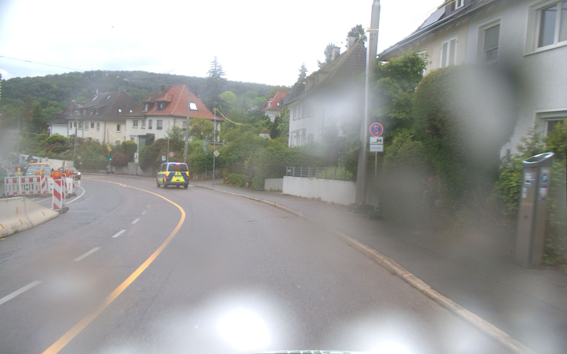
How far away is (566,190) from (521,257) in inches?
49.4

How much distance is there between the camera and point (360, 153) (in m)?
17.4

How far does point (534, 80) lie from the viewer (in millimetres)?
12928

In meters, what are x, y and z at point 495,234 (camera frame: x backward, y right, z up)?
(-9.33, 4.05, -1.12)

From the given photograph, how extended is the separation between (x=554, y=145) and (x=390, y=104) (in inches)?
289

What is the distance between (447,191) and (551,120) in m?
4.24

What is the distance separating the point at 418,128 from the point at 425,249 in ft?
11.5

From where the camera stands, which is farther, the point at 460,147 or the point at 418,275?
the point at 460,147

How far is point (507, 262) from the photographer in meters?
7.72

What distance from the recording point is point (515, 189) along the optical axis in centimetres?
813

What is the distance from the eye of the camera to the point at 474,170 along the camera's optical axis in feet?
34.2

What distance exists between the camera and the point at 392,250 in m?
8.56

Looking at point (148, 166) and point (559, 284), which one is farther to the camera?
point (148, 166)

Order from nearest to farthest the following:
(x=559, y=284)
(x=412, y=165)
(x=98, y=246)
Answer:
(x=559, y=284) < (x=98, y=246) < (x=412, y=165)

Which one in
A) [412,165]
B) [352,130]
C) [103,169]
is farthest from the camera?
[103,169]

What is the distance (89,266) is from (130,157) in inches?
2607

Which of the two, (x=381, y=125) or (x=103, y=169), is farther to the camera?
(x=103, y=169)

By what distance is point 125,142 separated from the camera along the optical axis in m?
80.0

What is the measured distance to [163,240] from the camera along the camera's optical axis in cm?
1077

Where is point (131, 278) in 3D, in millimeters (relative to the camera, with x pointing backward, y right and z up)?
(-6872, -2255, -1427)

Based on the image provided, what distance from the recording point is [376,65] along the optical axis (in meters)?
16.3

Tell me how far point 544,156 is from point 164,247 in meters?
7.13

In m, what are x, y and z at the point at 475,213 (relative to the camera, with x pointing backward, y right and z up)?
(-10.27, 4.03, -0.81)
